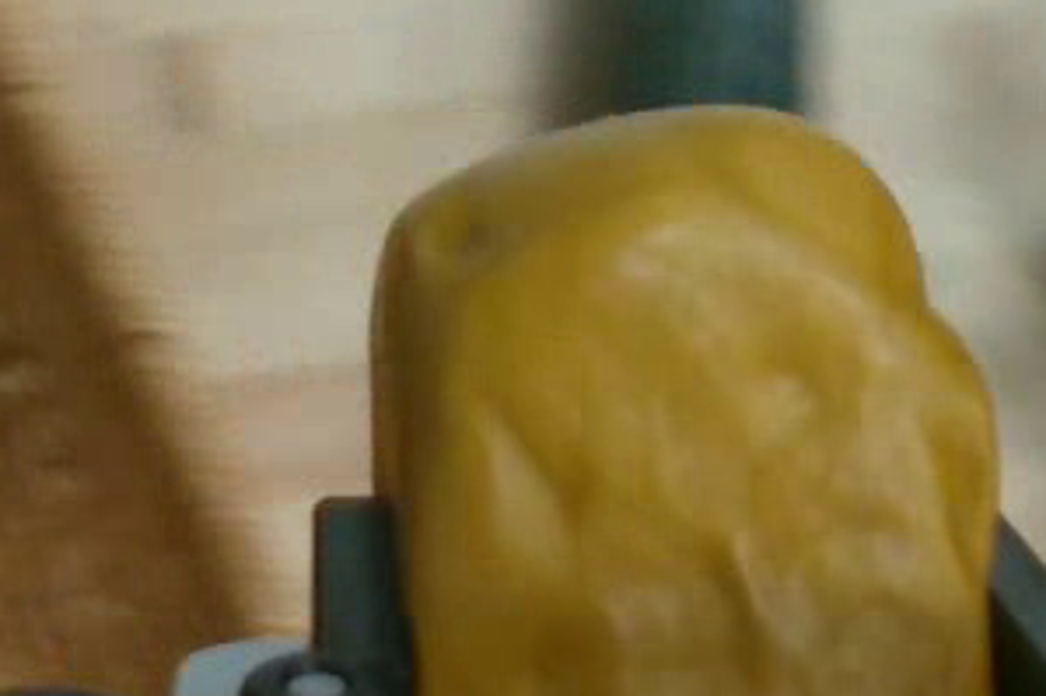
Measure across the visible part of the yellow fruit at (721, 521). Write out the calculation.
Actual span ~ 4.2 cm
Opposite edges: (400, 521), (995, 521)
Apparent span = 995 - 400 = 595 px
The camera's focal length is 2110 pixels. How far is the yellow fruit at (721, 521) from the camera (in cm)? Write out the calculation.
Distance = focal length * actual span / apparent span = 2110 * 4.2 / 595 = 14.9 cm
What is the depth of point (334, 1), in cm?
41.4
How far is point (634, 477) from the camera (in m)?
0.146
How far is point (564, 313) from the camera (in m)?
0.152
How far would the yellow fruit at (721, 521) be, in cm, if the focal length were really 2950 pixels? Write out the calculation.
Distance = focal length * actual span / apparent span = 2950 * 4.2 / 595 = 20.8 cm
